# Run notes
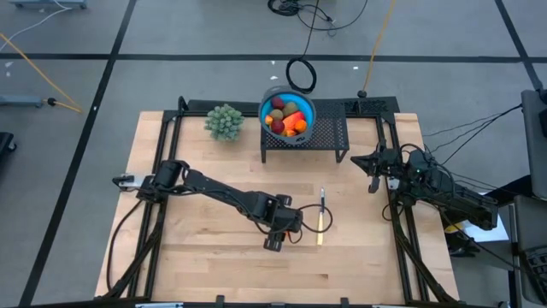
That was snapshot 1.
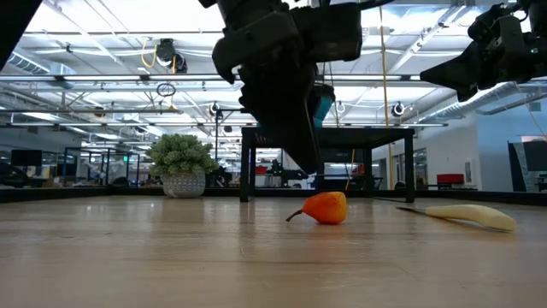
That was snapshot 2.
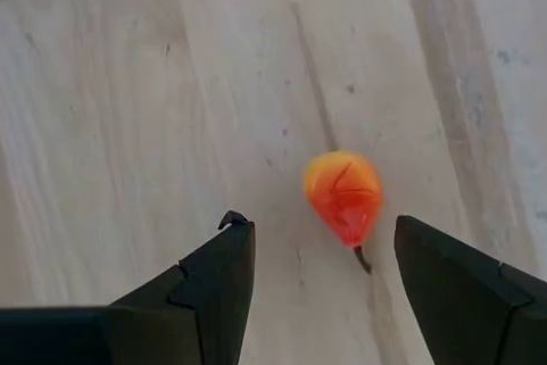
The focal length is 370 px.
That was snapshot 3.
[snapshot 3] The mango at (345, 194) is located 2.0 centimeters from the end effector's fingertips.
